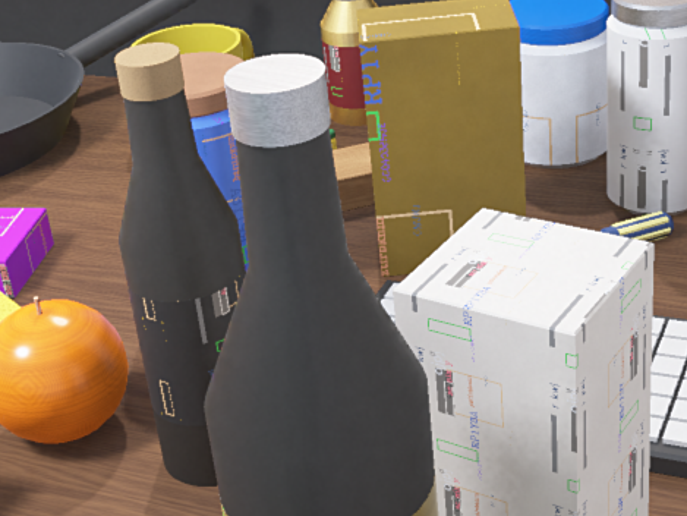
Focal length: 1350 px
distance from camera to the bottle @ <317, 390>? 42.0 centimeters.
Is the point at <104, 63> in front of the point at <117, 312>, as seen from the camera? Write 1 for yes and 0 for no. 0
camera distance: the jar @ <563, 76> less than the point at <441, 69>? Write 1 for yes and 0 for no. 0
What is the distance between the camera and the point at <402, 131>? 83.6 centimeters.
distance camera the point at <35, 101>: 120.8 centimeters.
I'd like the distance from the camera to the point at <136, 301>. 67.0 centimeters.
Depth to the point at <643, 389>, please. 53.5 centimeters.
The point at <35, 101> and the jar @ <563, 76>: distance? 49.7 centimeters.
